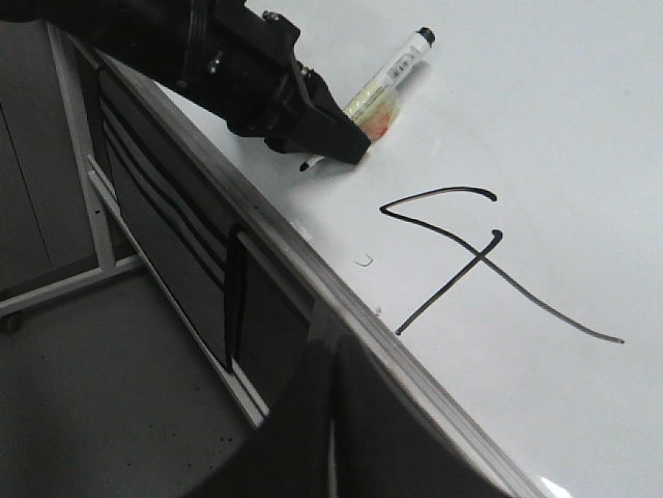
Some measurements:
**Question:** Depth estimate for pixel (x=511, y=398), please. Report lengths in centimeters.
**Answer:** About 28.6 cm

**Question:** Depth estimate for pixel (x=580, y=336), please. Report lengths in centimeters.
**Answer:** About 28.0 cm

**Question:** Depth estimate for pixel (x=644, y=330), please. Report lengths in centimeters.
**Answer:** About 26.8 cm

**Question:** Depth estimate for pixel (x=268, y=167), please. Report lengths in centimeters.
**Answer:** About 41.1 cm

**Question:** Depth estimate for pixel (x=250, y=482), please. Report lengths in centimeters.
**Answer:** About 6.3 cm

